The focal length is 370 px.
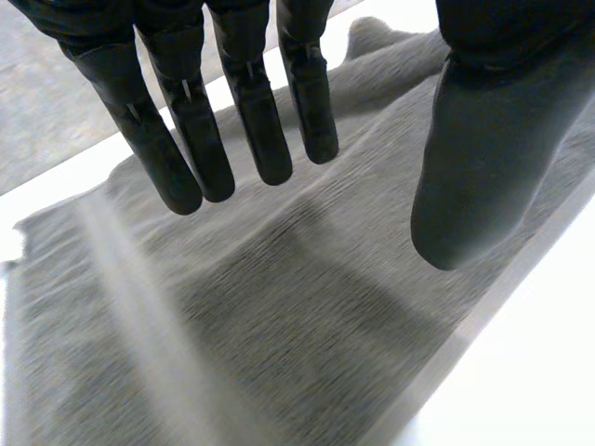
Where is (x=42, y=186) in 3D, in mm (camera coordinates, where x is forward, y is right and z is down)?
(511, -362, -56)

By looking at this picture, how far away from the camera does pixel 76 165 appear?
53.1 cm

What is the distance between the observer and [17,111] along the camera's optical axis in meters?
0.54

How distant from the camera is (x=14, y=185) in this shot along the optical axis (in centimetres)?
56.7

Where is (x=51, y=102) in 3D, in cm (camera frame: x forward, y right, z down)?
(55.8, -38.1, -19.1)

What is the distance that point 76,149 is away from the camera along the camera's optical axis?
59.8 cm

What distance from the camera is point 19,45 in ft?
1.68

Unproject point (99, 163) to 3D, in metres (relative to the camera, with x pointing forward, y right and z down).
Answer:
(0.512, -0.281, -0.089)

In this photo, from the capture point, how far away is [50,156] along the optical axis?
581mm

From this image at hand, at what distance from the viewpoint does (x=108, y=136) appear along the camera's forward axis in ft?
2.03

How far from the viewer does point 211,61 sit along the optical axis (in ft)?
2.20

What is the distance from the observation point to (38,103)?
1.801ft
